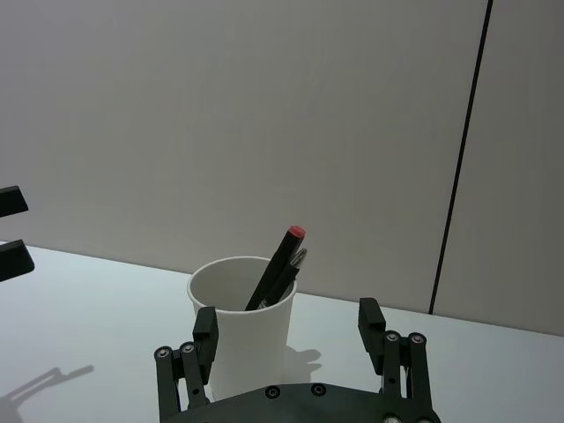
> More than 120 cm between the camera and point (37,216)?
No
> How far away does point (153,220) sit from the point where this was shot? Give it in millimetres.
488 mm
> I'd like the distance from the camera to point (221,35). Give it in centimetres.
38.5 cm
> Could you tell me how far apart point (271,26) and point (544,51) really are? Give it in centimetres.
26.1 cm
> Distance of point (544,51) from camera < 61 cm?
Yes
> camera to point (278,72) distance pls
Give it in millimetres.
382 mm
